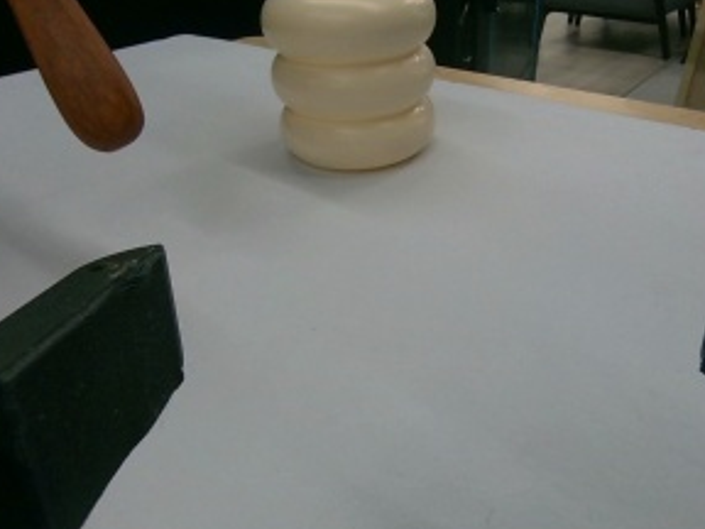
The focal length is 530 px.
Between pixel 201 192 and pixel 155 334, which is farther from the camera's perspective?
pixel 201 192

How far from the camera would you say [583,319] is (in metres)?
0.209

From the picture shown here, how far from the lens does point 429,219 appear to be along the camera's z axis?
283 millimetres

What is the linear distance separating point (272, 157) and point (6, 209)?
0.159 meters

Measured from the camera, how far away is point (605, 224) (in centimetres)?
26.5

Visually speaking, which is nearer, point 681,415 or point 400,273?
point 681,415

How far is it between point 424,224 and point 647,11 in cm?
336.1

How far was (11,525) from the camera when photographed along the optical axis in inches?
2.51

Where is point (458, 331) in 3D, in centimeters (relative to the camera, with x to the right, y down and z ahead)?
(4.3, 2.7, 21.1)

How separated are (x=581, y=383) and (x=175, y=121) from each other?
1.217ft

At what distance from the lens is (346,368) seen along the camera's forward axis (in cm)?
20.1

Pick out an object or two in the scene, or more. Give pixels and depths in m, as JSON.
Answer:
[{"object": "cup", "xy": [358, 77], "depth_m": 0.301}]

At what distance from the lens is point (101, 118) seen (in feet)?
0.716

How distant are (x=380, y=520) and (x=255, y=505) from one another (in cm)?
3.8

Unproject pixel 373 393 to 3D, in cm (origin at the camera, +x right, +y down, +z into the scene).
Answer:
(0.8, 4.6, 19.0)

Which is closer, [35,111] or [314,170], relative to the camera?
[314,170]

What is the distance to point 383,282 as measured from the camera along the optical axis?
24.2 cm

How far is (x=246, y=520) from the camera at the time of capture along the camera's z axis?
6.15 inches
